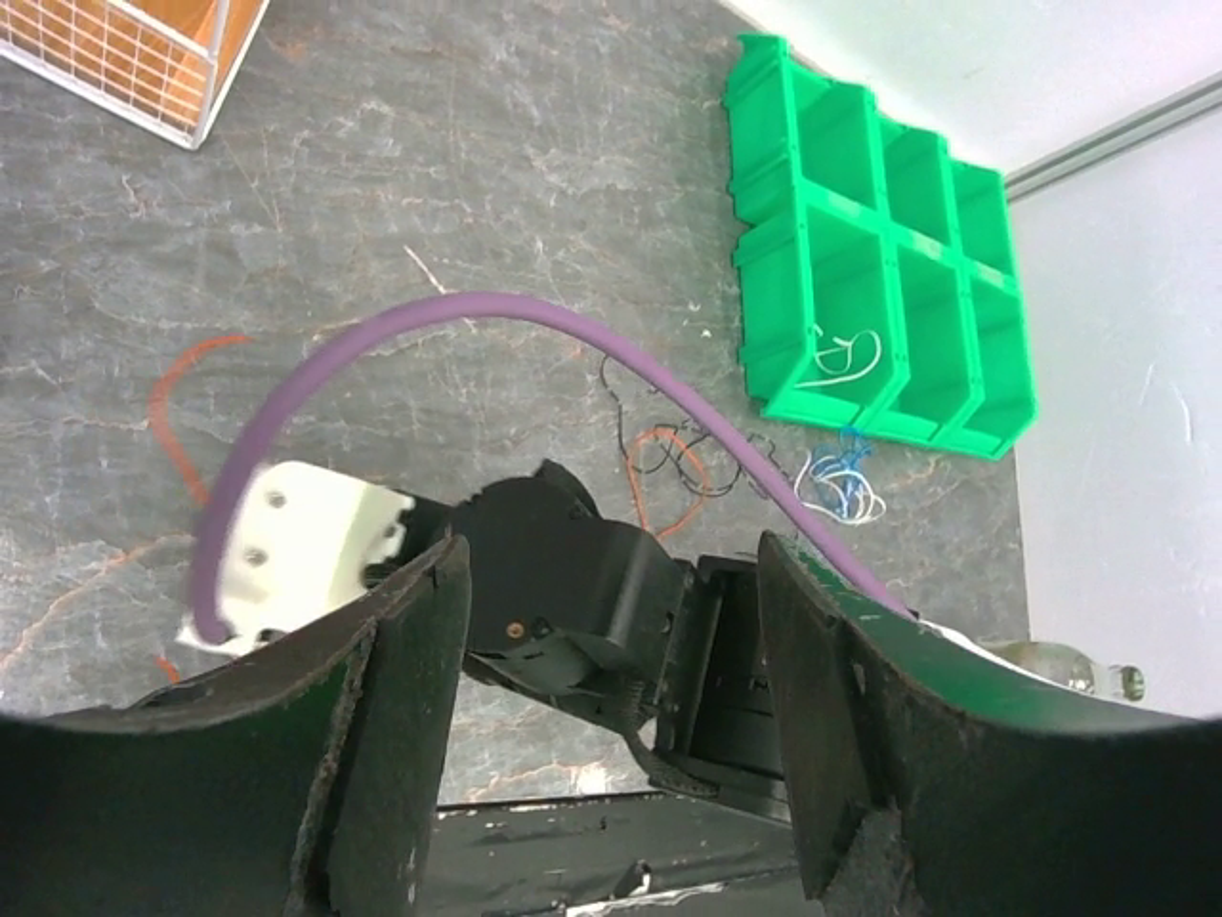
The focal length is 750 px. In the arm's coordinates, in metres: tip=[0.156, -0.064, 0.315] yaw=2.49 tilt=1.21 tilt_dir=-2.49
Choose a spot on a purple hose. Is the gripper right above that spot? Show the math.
Purple hose: at (231, 495)
Spot straight below the gripper: (279, 620)
Offset right in the picture ≈ -0.050 m
Offset up in the picture ≈ 0.033 m
Picture right, in the arm's axes = (cos(yaw), sin(yaw)) = (cos(2.49), sin(2.49)) = (-0.795, 0.606)
Picture up, in the arm's axes = (-sin(yaw), cos(yaw)) = (-0.606, -0.795)
Move = offset right × picture right + offset up × picture up = -0.050 × (-0.795, 0.606) + 0.033 × (-0.606, -0.795) = (0.020, -0.057) m
New position = tip + move = (0.156, -0.064) + (0.020, -0.057) = (0.176, -0.121) m
Distance to move = √(0.020² + (-0.057)²) = 0.060 m
Lined up (within 0.02 m)? 0.060 ≥ 0.02, so no
